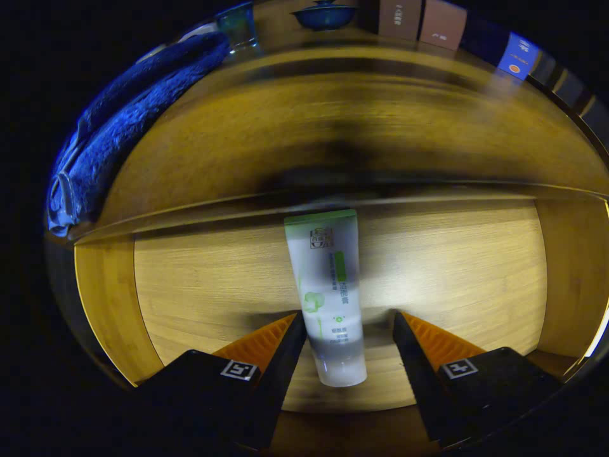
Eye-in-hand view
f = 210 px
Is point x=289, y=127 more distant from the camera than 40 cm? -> No
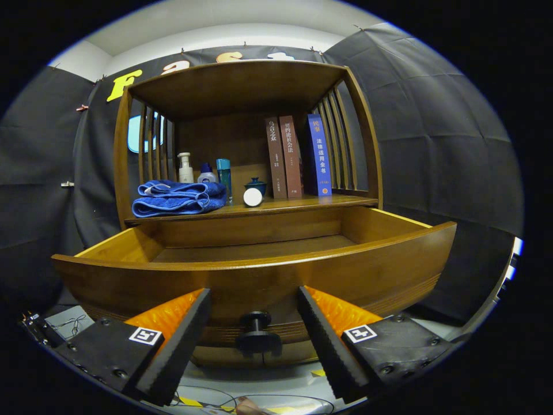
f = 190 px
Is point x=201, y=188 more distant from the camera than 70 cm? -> No
